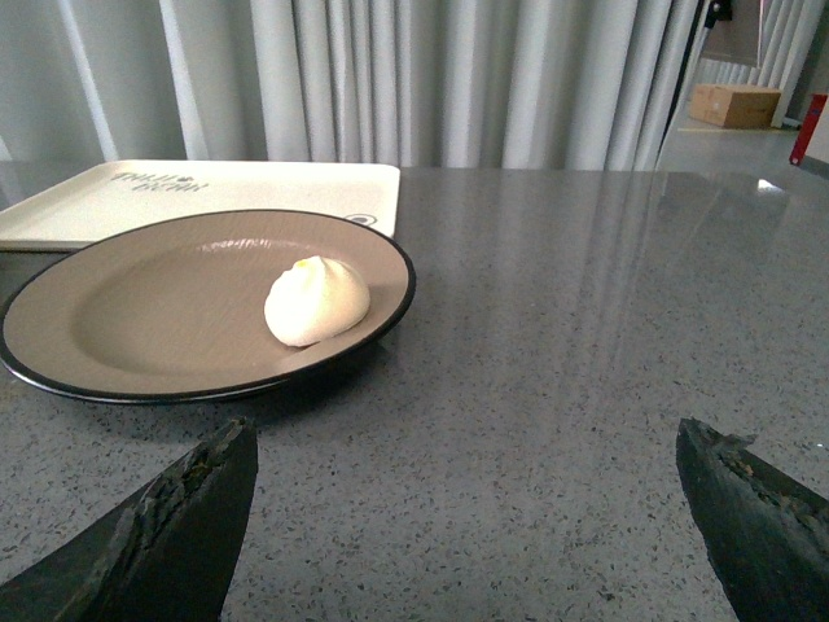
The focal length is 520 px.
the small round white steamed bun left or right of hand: left
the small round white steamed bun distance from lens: 258 mm
